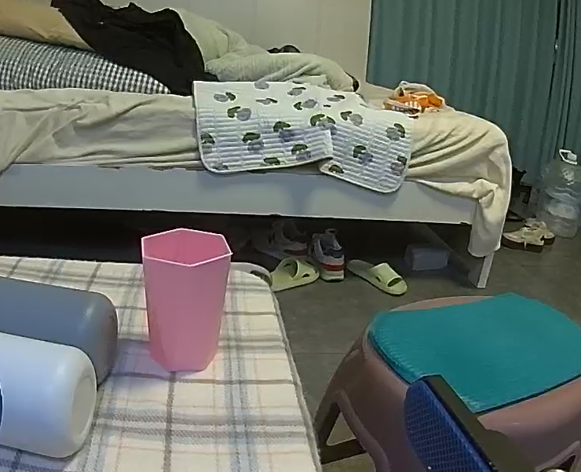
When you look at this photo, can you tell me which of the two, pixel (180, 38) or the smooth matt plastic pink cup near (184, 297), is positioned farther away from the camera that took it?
pixel (180, 38)
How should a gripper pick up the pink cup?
Gently, by its sides or rim.
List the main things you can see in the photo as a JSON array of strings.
["bed", "pink cup", "plaid cloth", "grey cylindrical container", "white cylindrical container", "stool with teal top", "green slippers", "shoes", "clear plastic bottle", "curtain", "patterned quilted mat", "black cloth"]
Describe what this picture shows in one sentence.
A bedroom with a pink cup and two cylindrical containers on a plaid cloth in front, a stool with a teal top to the right, and a bed with shoes and slippers under it behind.
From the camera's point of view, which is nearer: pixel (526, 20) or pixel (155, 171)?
pixel (155, 171)
